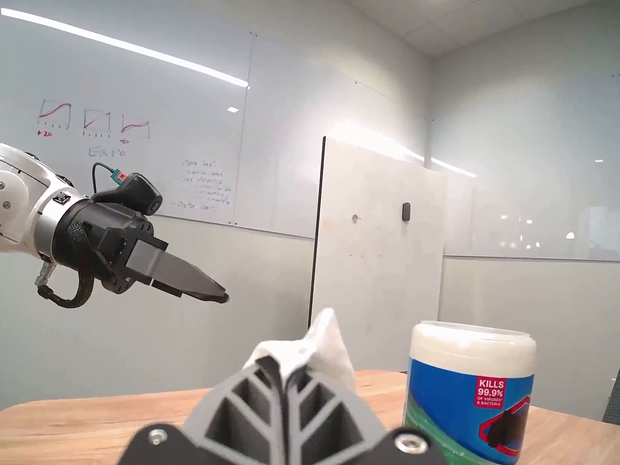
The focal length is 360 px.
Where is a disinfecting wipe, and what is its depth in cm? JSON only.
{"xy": [470, 380], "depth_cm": 26.5}
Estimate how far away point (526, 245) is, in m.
2.355
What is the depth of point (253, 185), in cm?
215.8
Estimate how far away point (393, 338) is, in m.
2.463
